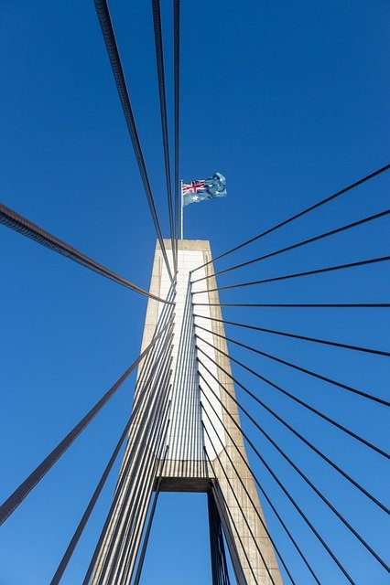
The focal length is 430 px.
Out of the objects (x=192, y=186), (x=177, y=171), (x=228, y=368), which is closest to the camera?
(x=177, y=171)

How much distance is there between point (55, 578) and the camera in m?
3.85

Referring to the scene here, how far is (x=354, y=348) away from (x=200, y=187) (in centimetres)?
1259

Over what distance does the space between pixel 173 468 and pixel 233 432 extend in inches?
76.4

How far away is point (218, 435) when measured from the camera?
11391mm

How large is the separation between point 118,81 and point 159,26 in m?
1.08

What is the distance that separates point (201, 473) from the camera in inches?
442

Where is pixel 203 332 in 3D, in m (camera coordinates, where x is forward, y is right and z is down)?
(14.03, 0.29, 1.31)

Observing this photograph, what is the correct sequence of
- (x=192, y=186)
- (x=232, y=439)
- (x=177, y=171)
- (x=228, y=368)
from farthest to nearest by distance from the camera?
(x=192, y=186) → (x=228, y=368) → (x=232, y=439) → (x=177, y=171)

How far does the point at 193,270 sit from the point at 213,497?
25.3 ft

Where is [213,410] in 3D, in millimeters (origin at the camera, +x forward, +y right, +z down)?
(11867, 520, 3288)

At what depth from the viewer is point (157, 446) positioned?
1074 centimetres

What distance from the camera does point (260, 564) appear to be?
31.6 ft

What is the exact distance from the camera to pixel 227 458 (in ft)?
37.6

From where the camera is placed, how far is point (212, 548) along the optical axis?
1320 cm

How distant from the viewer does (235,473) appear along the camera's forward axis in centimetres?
1121

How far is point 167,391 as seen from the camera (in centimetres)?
1186

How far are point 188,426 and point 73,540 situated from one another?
25.6 ft

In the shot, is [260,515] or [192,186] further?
[192,186]

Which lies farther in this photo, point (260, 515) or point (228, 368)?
point (228, 368)

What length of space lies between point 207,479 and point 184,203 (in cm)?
1056

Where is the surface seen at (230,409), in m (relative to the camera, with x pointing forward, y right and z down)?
(12.37, 1.02, 3.37)

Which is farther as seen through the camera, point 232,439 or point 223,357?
point 223,357
